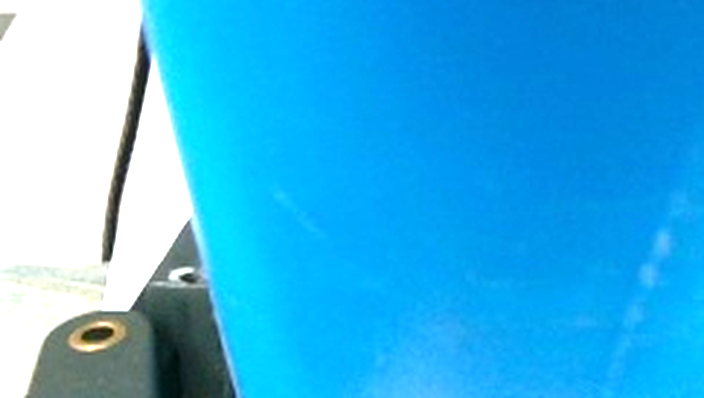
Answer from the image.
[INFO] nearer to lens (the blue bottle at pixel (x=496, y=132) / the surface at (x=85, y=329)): the blue bottle at pixel (x=496, y=132)
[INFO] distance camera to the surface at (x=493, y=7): 0.036 metres
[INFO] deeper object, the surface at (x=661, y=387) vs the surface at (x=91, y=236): the surface at (x=91, y=236)
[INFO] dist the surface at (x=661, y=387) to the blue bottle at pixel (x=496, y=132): 0.031 metres
